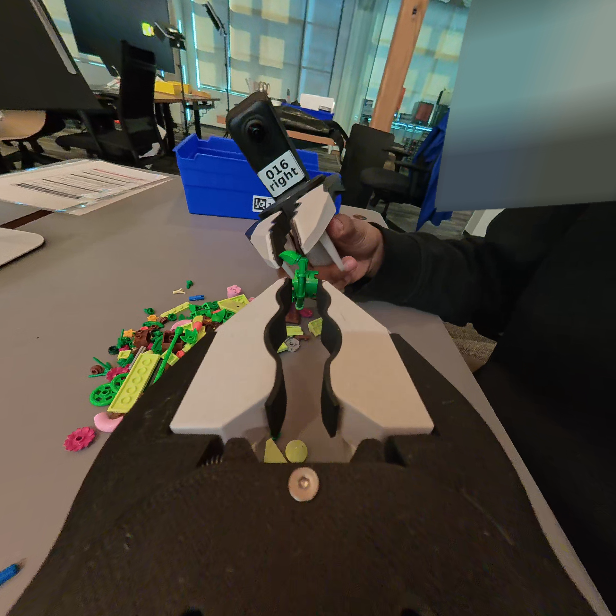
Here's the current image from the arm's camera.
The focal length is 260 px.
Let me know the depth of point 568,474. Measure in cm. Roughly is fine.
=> 18
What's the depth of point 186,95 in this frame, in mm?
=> 3423
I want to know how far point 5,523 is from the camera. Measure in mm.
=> 134
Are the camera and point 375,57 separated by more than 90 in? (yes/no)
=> yes
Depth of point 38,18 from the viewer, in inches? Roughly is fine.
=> 11
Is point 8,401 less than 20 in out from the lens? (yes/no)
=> yes
